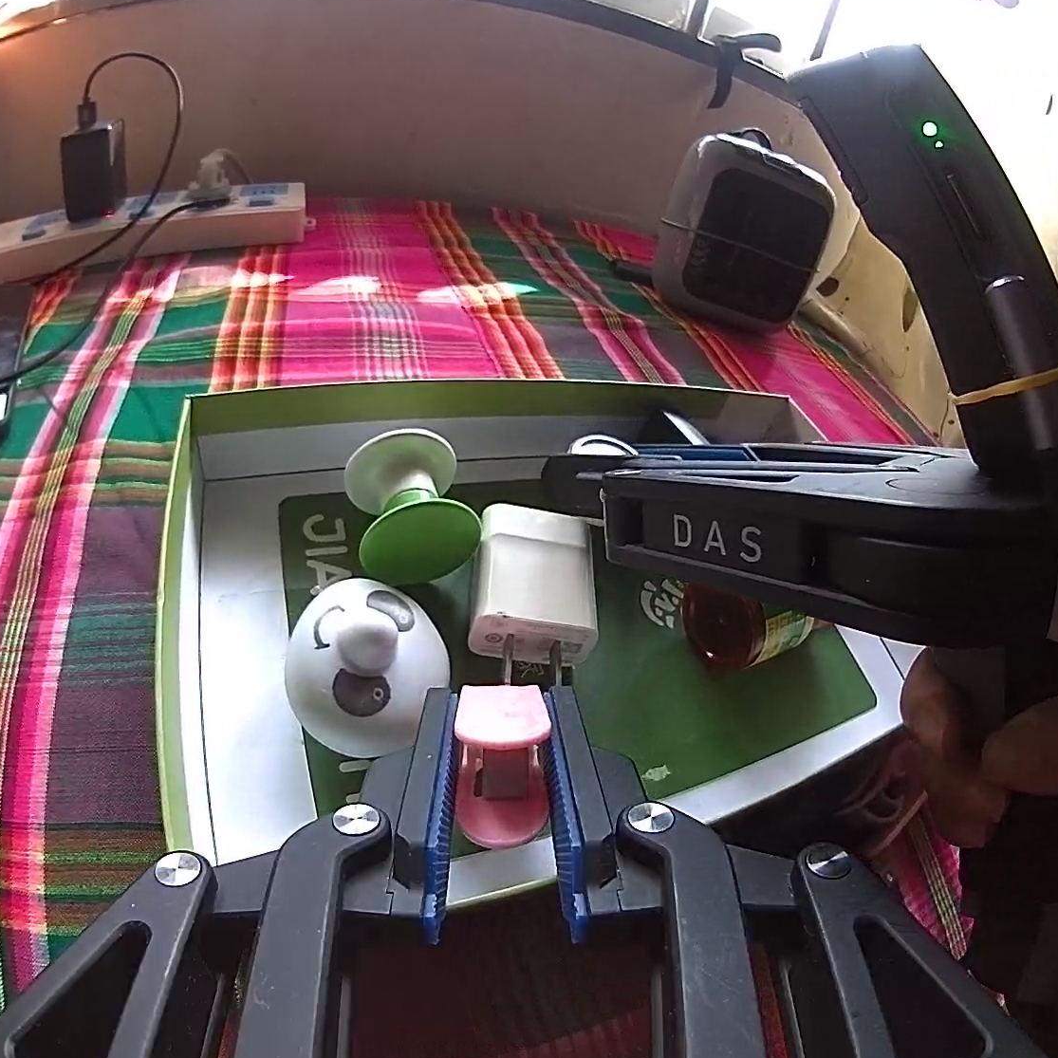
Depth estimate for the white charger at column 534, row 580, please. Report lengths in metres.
About 0.152 metres.
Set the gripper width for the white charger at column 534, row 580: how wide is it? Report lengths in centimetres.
About 3.2 centimetres.
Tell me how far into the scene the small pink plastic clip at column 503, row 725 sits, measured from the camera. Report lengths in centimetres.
About 10.7 centimetres.
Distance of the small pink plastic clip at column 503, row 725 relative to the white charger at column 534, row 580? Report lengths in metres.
About 0.053 metres.
